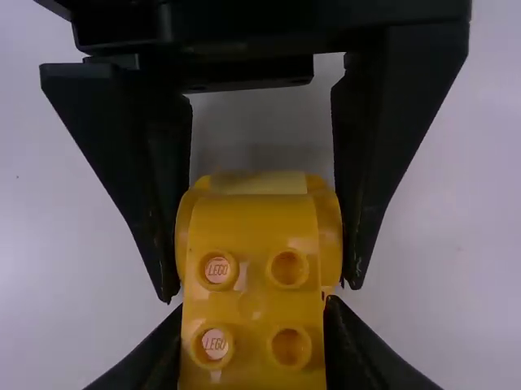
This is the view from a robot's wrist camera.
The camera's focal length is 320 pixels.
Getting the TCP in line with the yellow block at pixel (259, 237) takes 0.001 m to the left and 0.030 m up.
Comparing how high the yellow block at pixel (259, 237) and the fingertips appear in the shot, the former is higher.
